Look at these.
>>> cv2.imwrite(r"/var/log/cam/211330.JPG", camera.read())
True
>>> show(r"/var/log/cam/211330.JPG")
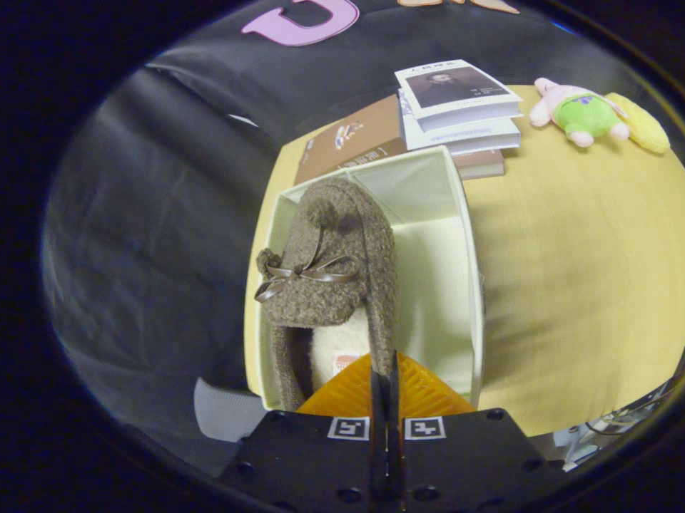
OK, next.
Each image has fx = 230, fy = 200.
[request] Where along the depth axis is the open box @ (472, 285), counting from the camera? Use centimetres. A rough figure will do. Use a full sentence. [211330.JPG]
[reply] Relative to the camera, the open box @ (472, 285) sits at a depth of 12 centimetres.
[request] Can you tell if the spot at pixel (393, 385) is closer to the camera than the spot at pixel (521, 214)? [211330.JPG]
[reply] yes
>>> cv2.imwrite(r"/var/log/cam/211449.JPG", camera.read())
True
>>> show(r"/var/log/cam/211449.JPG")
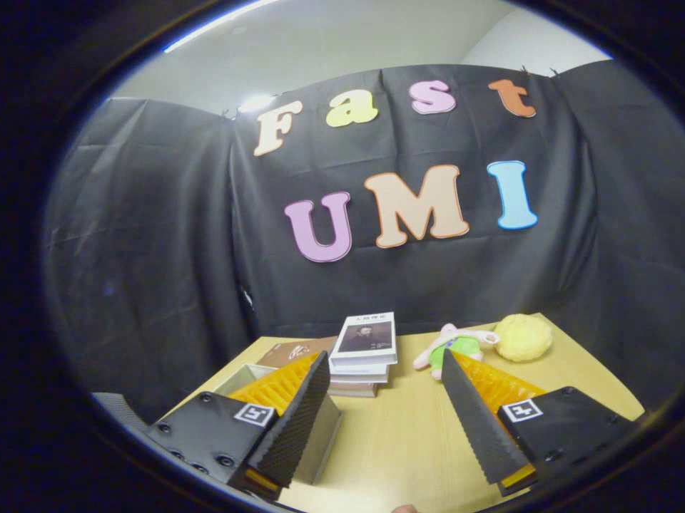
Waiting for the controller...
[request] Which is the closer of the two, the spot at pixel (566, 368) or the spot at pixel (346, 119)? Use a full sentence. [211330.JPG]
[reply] Looking at the spot at pixel (566, 368) and the spot at pixel (346, 119), what sits nearer the lens is the spot at pixel (566, 368).
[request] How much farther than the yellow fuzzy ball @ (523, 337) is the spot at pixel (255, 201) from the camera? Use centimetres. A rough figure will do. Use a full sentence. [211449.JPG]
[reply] The front-to-back separation from the yellow fuzzy ball @ (523, 337) back to the spot at pixel (255, 201) is 65 centimetres.
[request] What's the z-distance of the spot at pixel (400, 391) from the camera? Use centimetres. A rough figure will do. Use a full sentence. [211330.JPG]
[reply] Relative to the camera, the spot at pixel (400, 391) sits at a depth of 9 centimetres.
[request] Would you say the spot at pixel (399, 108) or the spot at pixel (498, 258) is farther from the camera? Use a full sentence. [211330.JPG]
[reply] Measured from the camera, the farther of the spot at pixel (399, 108) and the spot at pixel (498, 258) is the spot at pixel (399, 108).
